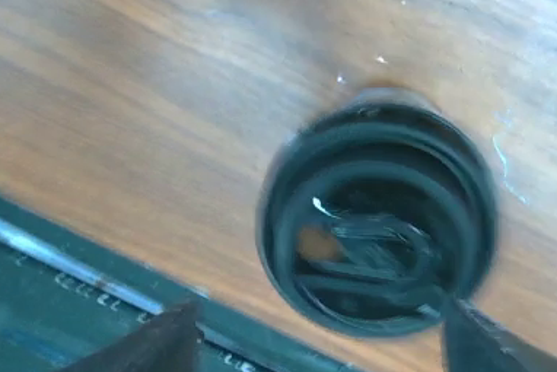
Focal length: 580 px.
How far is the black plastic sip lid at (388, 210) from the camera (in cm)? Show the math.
Physical size: about 8.7 cm
Endpoints: (293, 306), (463, 136)
Apparent size = sqrt((463 - 293)^2 + (306 - 136)^2) = 240 px
Depth = focal length * physical size / apparent size = 580 * 8.7 / 240 = 21.0 cm
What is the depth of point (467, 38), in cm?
27.3
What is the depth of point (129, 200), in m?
0.340
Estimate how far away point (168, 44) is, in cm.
29.5
